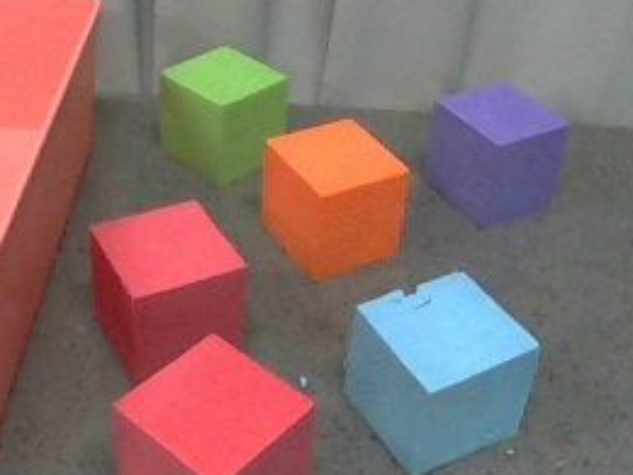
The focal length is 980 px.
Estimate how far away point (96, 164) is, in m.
0.645
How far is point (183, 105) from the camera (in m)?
0.624
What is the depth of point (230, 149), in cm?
61.8
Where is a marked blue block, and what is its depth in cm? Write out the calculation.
Position in the image: (441, 361)
Edges: (356, 403), (527, 333)
Size in the image = √((527 − 356)² + (403 − 333)²) = 185 px
Physical size ≈ 8.7 cm
Distance = focal length × physical size ÷ size in the image = 980 × 8.7 ÷ 185 = 46.1 cm
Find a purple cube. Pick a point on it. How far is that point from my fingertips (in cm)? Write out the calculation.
Where the fingertips would meet: at (344, 397), depth ≈ 10.2 cm
Purple cube: at (495, 142), depth ≈ 57.5 cm
Forward = object depth − fingertip depth = 57.5 − 10.2 = 47.3 cm
Right of the fingertips ≈ 13.1 cm
Down from the fingertips ≈ -5.1 cm
Total distance = √(forward² + right² + down²) = √(47.3² + 13.1² + (-5.1)²) = 49.3 cm
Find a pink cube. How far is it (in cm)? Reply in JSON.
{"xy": [215, 434], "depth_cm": 37.9}
